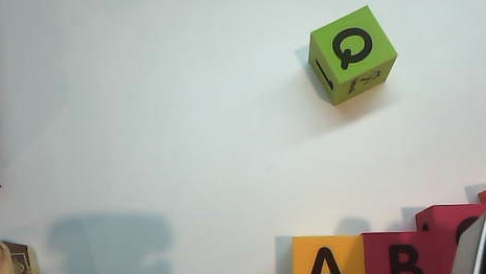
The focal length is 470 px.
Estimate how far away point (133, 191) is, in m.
0.399
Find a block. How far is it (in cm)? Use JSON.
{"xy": [351, 53], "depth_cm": 37.1}
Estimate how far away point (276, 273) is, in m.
0.377
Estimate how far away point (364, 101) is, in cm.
41.3
